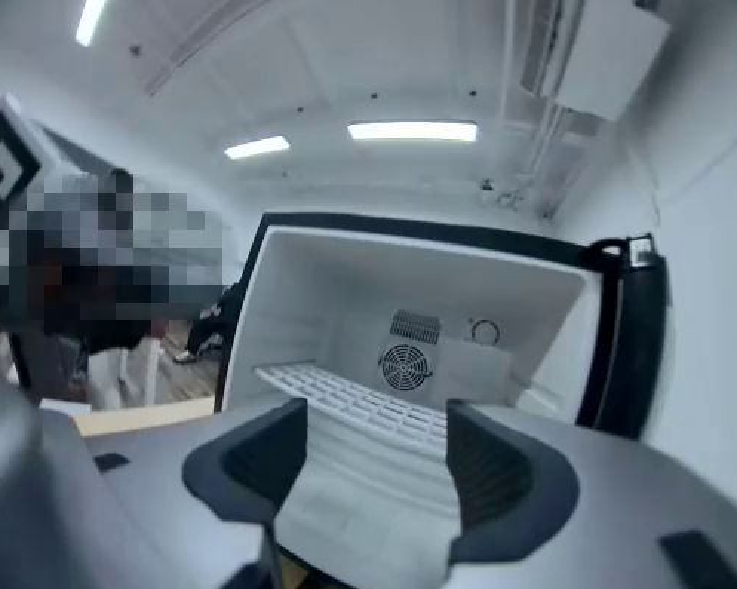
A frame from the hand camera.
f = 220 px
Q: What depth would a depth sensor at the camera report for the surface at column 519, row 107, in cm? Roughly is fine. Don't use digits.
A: One hundred forty-six centimetres
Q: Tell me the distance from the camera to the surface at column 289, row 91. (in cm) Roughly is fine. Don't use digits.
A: Two hundred nine centimetres
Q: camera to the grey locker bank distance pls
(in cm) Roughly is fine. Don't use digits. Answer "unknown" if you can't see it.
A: unknown
